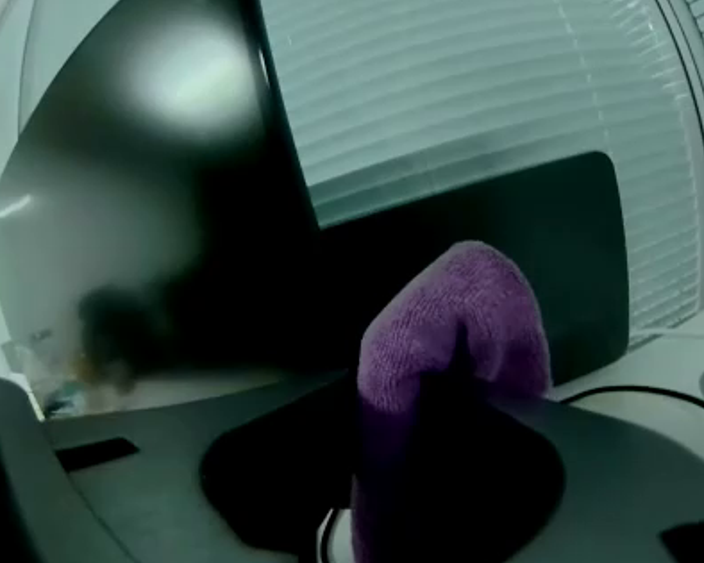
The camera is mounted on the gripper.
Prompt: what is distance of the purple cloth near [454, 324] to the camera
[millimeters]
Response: 90 mm, roughly.

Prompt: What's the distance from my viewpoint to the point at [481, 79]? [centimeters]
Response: 16.6 cm, roughly.

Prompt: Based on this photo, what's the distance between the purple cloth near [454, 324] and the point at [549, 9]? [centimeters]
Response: The distance is about 30.0 cm.

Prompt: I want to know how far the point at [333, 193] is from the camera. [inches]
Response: 8.6 in from the camera.

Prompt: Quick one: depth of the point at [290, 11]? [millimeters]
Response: Roughly 175 mm.

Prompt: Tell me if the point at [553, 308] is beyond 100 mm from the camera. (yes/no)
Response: yes

